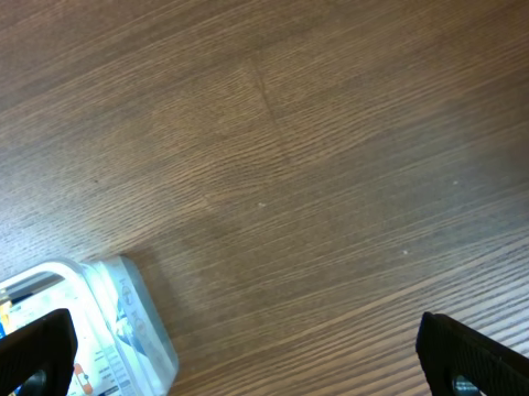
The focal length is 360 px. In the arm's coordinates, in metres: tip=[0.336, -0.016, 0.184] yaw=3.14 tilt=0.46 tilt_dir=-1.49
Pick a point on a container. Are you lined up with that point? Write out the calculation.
Container: pixel (125, 366)
Where the gripper would land: (267, 246)
Gap right in the picture: about -0.099 m
Gap up in the picture: about -0.080 m
Picture right, in the arm's axes = (cos(yaw), sin(yaw)) = (cos(3.14), sin(3.14)) = (-1.000, 0.002)
Picture up, in the arm's axes = (-sin(yaw), cos(yaw)) = (-0.002, -1.000)
Move = gap right * picture right + gap up * picture up = -0.099 * (-1.000, 0.002) + (-0.080) * (-0.002, -1.000) = (0.099, 0.080) m
Target = tip + move = (0.336, -0.016) + (0.099, 0.080) = (0.435, 0.064) m
Length of the move = sqrt(0.099^2 + 0.080^2) = 0.127 m
Lined up (within 0.02 m)? 0.127 >= 0.02, so no
